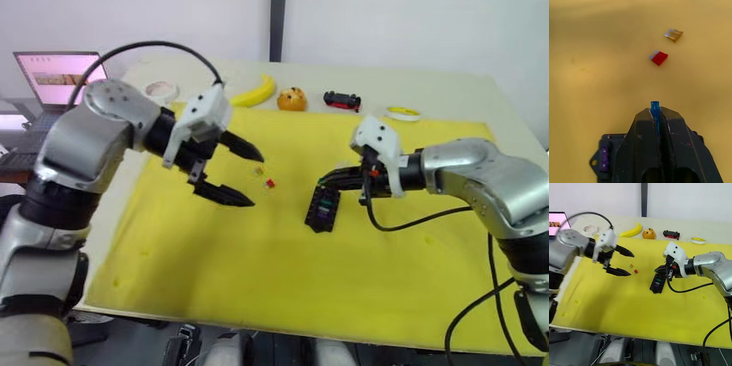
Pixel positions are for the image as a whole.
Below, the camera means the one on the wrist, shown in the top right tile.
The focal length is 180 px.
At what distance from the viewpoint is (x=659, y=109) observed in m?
0.093

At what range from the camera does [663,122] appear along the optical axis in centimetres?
8.0

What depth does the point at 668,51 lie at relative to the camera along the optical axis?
0.238m

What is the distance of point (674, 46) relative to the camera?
0.794ft

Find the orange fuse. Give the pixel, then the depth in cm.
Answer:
(674, 34), 25.0 cm

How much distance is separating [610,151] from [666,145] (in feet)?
0.325

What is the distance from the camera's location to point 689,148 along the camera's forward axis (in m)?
0.064

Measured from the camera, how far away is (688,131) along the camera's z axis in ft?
0.232

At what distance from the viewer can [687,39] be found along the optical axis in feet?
0.816

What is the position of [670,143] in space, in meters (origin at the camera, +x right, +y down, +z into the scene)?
(0.011, 0.019, 0.066)

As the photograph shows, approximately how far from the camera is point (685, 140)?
0.066 m

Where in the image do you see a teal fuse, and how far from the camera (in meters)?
(654, 111), 0.093 meters

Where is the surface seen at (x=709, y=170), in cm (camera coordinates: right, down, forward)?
(2.3, 2.6, 5.9)
